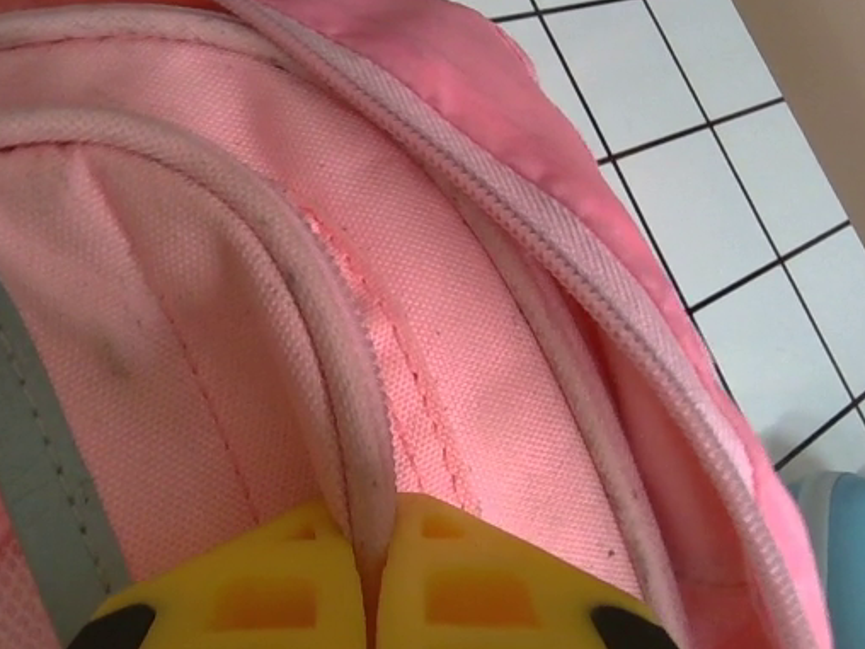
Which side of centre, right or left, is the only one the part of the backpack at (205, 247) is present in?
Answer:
left
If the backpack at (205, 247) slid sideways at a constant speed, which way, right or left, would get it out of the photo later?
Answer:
right
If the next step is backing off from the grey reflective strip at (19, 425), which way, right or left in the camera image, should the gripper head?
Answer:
right
